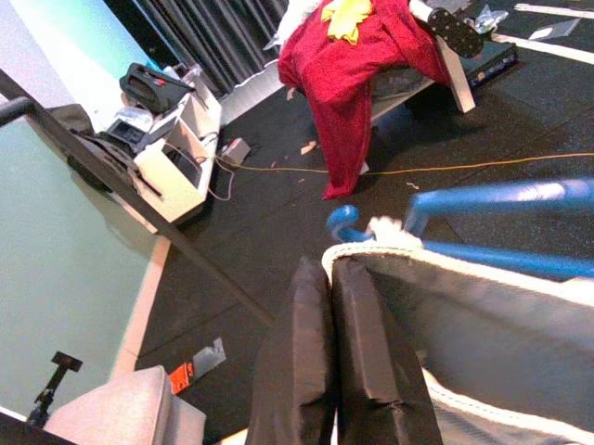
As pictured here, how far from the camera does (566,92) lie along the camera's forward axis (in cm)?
117.0

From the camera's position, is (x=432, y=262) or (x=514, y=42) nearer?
(x=432, y=262)

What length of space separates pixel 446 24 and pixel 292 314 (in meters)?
1.136

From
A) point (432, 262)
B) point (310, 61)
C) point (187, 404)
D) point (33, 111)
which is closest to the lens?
point (432, 262)

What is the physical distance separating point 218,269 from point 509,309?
19.24 inches

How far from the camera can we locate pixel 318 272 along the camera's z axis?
0.291 ft

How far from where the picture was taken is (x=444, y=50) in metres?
1.091

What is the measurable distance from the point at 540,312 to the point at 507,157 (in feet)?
3.861

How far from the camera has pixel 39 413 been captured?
2.821ft

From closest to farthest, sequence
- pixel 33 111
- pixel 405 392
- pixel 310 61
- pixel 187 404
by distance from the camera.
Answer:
pixel 405 392, pixel 33 111, pixel 187 404, pixel 310 61

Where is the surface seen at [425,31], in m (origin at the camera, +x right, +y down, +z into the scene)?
(0.360, -0.562, 1.087)

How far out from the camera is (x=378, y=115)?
52.22 inches

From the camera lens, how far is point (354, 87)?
43.96 inches

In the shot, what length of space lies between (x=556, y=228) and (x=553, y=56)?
0.788 metres

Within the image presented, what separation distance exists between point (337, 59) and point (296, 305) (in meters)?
1.234

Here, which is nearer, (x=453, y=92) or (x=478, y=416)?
(x=478, y=416)

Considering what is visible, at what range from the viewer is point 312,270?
8.9 cm

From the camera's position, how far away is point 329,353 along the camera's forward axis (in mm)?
69

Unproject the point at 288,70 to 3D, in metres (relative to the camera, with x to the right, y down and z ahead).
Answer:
(-0.053, -0.645, 1.573)

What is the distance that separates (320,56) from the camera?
121.1 cm

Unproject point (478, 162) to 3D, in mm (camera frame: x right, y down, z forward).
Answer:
(551, -194, 1169)

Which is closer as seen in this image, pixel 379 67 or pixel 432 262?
pixel 432 262

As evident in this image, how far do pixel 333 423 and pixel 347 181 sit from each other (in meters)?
1.342
